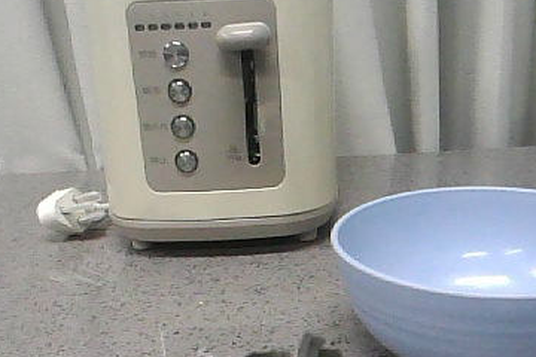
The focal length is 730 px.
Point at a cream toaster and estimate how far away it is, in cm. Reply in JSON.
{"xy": [209, 85], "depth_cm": 41.6}
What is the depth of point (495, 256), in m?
0.370
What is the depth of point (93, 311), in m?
0.391
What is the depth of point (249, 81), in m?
0.415
